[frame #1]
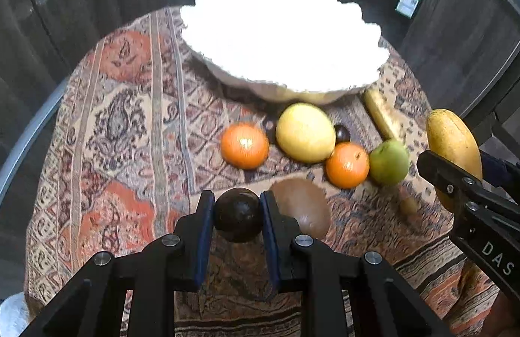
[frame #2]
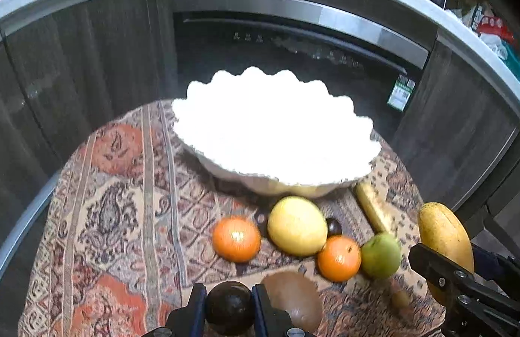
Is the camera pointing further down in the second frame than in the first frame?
no
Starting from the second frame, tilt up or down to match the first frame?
down
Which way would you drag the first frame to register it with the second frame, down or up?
down
